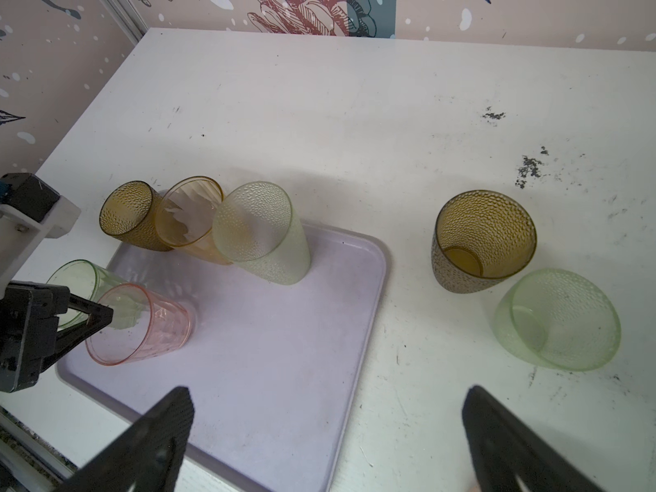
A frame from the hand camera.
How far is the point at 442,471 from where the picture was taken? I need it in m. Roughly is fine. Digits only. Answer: 0.26
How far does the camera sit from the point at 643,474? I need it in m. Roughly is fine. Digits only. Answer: 0.23
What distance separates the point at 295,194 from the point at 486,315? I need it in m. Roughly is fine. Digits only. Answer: 0.28
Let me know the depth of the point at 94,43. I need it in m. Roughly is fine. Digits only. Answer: 0.62
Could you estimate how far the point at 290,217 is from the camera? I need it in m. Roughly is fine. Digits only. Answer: 0.25
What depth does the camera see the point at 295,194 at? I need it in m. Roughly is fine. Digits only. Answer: 0.40
